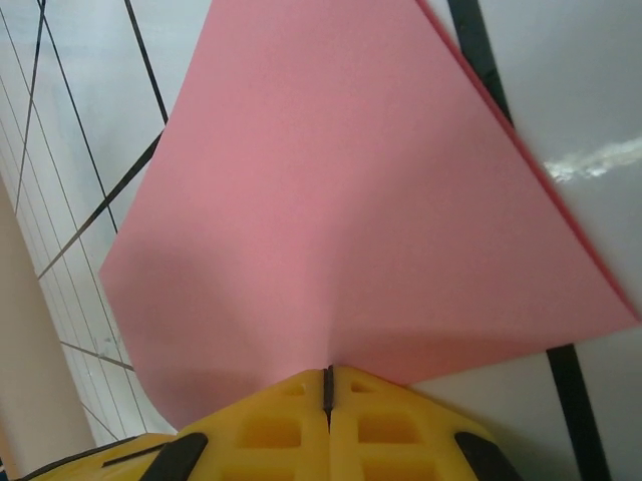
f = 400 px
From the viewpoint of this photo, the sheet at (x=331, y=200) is 8.1 centimeters away.
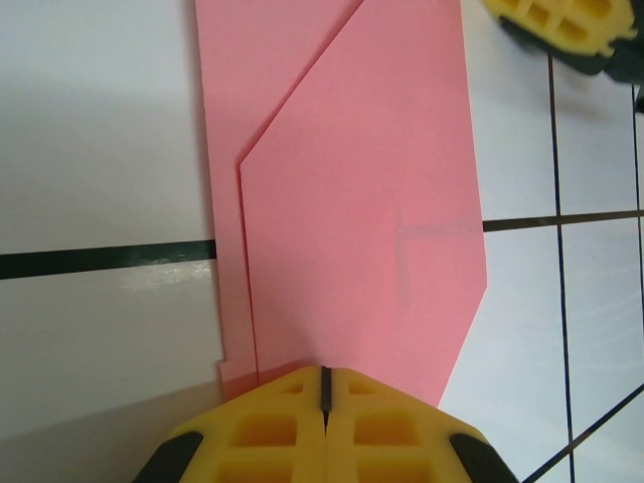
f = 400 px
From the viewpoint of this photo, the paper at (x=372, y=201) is 10.8 centimeters away.
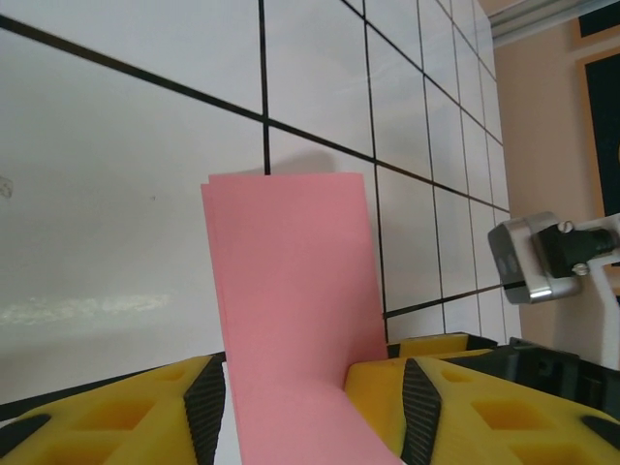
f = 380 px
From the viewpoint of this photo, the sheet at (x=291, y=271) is 17.2 centimeters away.
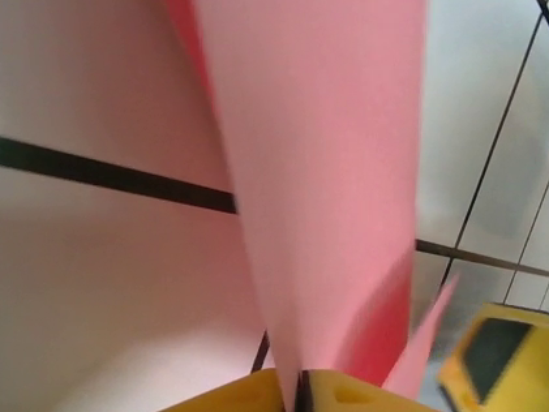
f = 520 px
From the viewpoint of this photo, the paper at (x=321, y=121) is 10.8 centimeters away.
